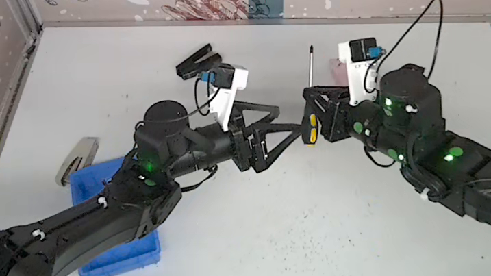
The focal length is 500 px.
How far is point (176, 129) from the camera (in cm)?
62.5
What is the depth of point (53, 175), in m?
0.950
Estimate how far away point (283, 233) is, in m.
0.895
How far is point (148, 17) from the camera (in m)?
1.267
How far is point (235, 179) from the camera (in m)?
0.960
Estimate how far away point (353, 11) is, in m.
1.258
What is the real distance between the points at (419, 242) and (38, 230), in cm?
65.8
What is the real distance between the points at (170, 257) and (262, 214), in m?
0.181
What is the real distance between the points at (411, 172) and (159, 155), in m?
0.311
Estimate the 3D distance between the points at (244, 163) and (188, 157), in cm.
7.8
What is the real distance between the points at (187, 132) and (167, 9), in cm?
68.0
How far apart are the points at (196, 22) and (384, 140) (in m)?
0.720
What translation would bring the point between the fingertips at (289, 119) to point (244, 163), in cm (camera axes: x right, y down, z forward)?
-6.7, 5.4, -6.3
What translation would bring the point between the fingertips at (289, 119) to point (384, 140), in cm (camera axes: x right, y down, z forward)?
11.6, 1.6, -10.1
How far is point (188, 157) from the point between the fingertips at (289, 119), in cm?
16.5
